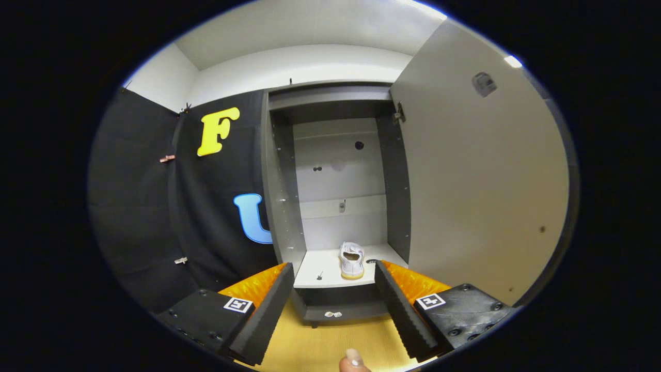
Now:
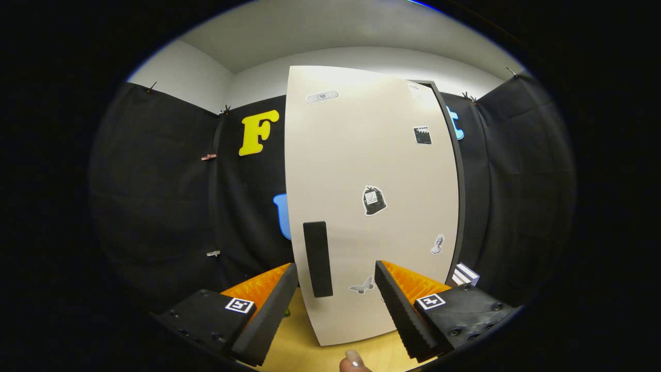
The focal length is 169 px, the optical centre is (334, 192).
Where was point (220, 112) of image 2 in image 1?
[181, 110]
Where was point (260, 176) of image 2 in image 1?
[218, 177]
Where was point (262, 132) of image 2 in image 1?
[221, 130]
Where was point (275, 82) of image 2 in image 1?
[239, 79]
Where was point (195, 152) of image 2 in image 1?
[155, 154]
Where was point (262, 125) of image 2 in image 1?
[221, 124]
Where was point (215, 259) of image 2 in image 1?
[184, 266]
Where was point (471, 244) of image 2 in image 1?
hidden
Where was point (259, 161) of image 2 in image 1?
[216, 162]
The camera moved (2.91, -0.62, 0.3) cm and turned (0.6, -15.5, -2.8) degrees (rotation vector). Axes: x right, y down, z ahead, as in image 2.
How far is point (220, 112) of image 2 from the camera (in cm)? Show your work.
In image 1: (181, 110)
Lens distortion: too large to triangulate
Estimated depth ≈ 87.8 cm
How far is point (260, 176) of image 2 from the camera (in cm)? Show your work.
In image 1: (218, 177)
Lens distortion: too large to triangulate
Estimated depth ≈ 82.8 cm
